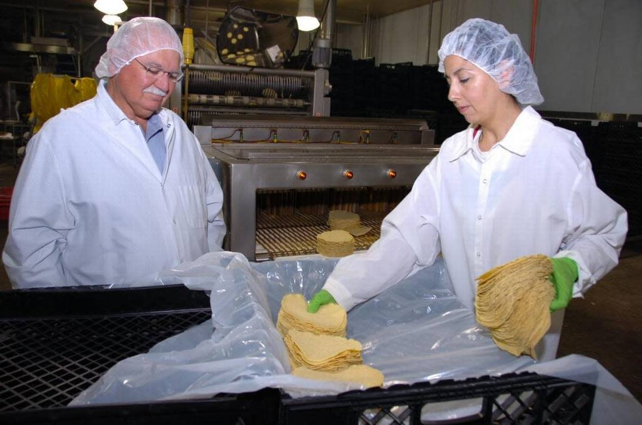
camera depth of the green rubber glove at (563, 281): 48.0 in
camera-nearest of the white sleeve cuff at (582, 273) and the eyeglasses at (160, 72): the white sleeve cuff
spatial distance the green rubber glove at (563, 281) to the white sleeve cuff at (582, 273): 3.9 in
